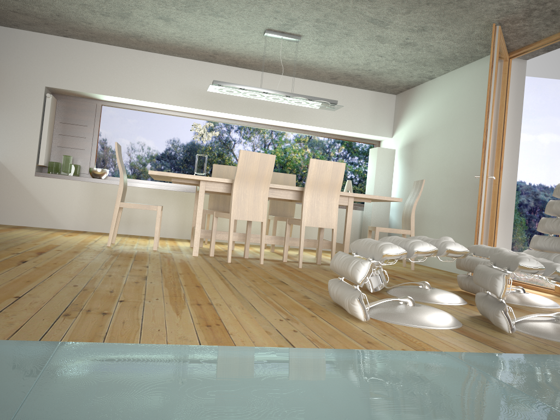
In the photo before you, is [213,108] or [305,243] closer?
[305,243]

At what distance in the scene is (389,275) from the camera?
4.56 meters

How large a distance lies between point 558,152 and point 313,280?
17512 millimetres

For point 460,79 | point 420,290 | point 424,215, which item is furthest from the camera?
point 424,215

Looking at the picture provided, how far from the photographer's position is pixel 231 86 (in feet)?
16.7

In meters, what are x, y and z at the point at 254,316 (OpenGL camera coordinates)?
(-0.12, -0.56, -2.26)

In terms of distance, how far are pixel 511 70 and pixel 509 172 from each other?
112cm

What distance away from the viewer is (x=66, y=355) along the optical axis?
1.46 metres

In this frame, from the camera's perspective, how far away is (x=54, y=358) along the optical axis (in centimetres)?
143

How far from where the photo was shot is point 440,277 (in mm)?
4880

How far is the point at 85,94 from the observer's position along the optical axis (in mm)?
6423

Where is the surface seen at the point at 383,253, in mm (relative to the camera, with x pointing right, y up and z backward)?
(498, -280, -2343)

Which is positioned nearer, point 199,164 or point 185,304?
point 185,304

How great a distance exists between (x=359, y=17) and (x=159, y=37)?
99.0 inches

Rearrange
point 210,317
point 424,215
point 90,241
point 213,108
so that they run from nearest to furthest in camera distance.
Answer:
point 210,317
point 90,241
point 424,215
point 213,108

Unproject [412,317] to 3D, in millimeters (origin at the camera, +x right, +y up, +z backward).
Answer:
(661, -611, -2426)

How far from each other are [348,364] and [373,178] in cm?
542

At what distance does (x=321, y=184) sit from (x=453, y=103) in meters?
2.44

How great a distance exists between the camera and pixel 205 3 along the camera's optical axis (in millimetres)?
4723

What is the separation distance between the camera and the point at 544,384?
165cm

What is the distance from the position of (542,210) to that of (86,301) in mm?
18814

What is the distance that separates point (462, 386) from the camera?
1.54 meters

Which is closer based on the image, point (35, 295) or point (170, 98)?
point (35, 295)
